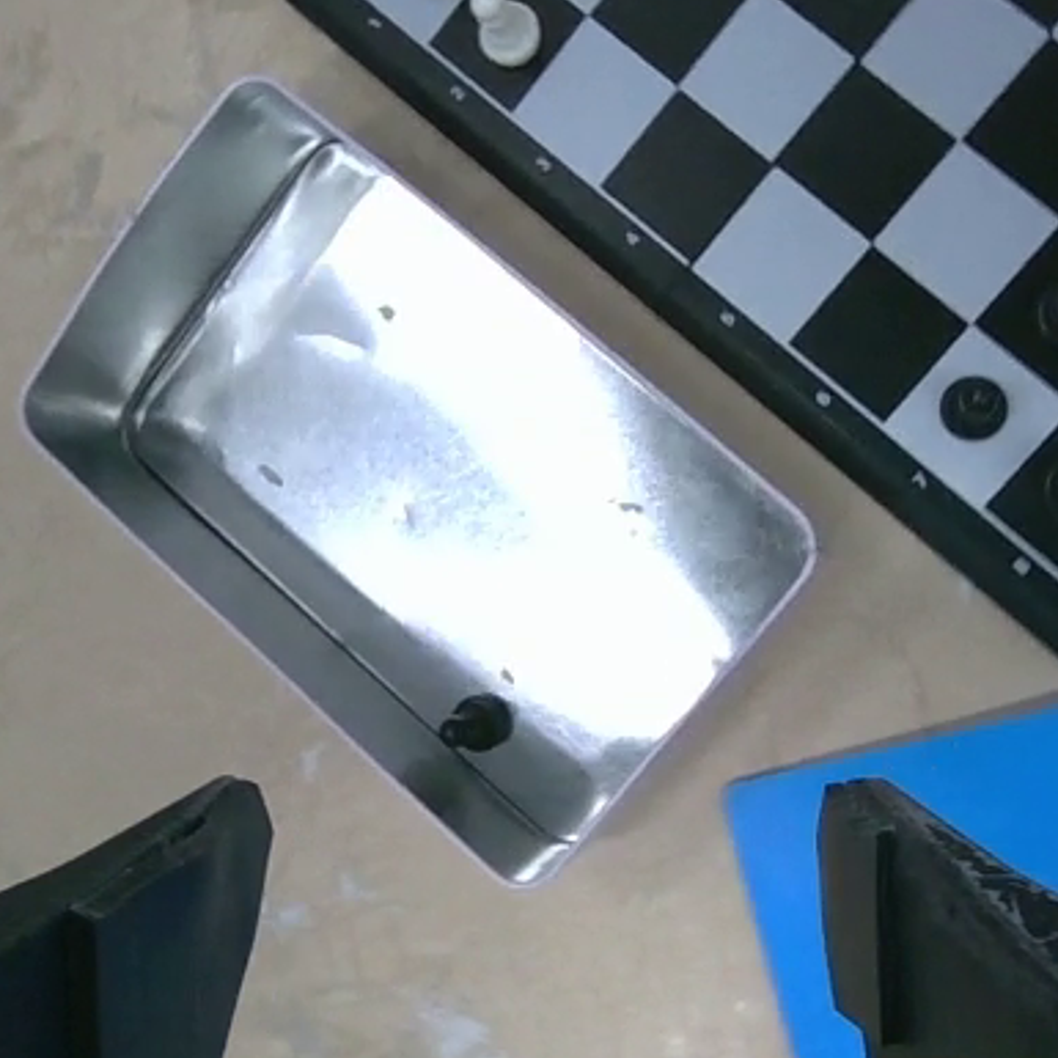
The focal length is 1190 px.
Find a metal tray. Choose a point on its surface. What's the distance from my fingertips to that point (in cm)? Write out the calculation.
Where the fingertips would meet: pixel (557, 805), depth ≈ 14.8 cm
Metal tray: pixel (460, 523), depth ≈ 33.3 cm
Ahead = object depth − fingertip depth = 33.3 − 14.8 = 18.5 cm
Right of the fingertips ≈ -3.7 cm
Down from the fingertips ≈ -4.8 cm
Straight-line distance = √(ahead² + right² + down²) = √(18.5² + (-3.7)² + (-4.8)²) = 19.5 cm
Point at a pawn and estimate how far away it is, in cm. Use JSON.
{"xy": [509, 23], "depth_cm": 30.2}
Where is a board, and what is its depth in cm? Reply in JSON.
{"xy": [839, 127], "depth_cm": 29.1}
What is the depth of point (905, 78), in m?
0.287
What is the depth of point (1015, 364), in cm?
28.4
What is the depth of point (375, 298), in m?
0.335
